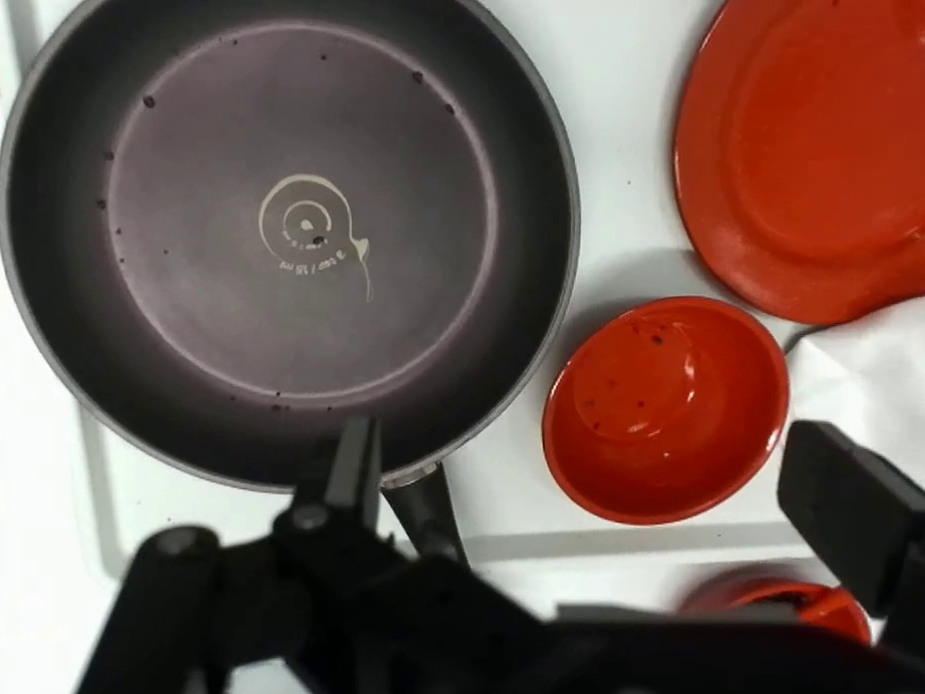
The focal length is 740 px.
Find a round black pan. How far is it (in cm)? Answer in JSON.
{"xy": [289, 222], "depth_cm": 45.9}
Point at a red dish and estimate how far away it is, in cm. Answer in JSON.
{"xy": [663, 419], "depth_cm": 53.9}
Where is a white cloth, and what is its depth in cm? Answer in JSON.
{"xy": [891, 372], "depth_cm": 51.2}
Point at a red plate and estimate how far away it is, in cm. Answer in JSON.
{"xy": [877, 108], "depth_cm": 47.3}
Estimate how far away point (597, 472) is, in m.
0.529
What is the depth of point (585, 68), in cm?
44.2
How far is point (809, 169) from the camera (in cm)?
48.3
